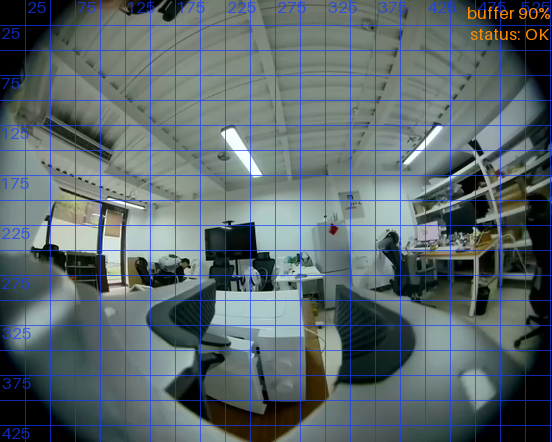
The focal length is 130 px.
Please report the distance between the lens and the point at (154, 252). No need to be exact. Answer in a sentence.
The distance from the camera to the point at (154, 252) is 10 feet.
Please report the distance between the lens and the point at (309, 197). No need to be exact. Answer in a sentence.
From the look of it, the point at (309, 197) is 9 feet from the camera.
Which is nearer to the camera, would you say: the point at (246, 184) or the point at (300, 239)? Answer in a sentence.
Comparing the point at (246, 184) and the point at (300, 239), the smaller distance from the camera belongs to the point at (300, 239).
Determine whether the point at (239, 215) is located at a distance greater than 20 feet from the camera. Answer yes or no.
no
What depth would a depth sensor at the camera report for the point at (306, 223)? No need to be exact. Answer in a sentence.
Relative to the camera, the point at (306, 223) sits at a depth of 9 feet.
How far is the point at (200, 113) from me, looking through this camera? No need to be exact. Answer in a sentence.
The range from the camera to the point at (200, 113) is 4 feet.
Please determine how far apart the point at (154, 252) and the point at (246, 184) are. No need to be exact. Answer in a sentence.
Between the point at (154, 252) and the point at (246, 184), the distance is 11 feet.
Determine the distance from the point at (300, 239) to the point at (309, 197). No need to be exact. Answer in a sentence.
Measured point to point, the point at (300, 239) and the point at (309, 197) are 3 feet apart.
